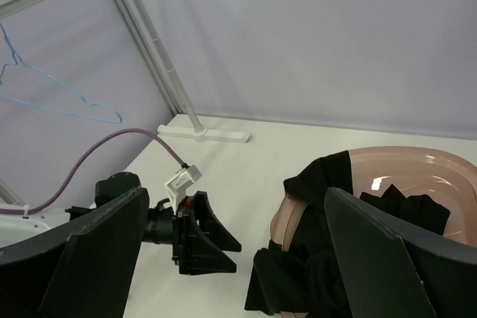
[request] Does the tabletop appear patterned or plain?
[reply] The tabletop appears plain, with no evident pattern.
[request] Sideways move to line up with the spot at (300, 279), please.
[reply] Estimate: 3.9 in to the right.
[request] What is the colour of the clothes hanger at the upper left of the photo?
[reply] Light blue.
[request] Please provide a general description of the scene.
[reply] The photo shows a pale work surface with a plain, light-coloured backdrop behind it. A black gripper-like device with a cable attached is on the left, while dark fabric is draped over a rounded container on the right. Large dark gripper fingers extend into the view from the lower edges, and a hanger is visible at the upper left.
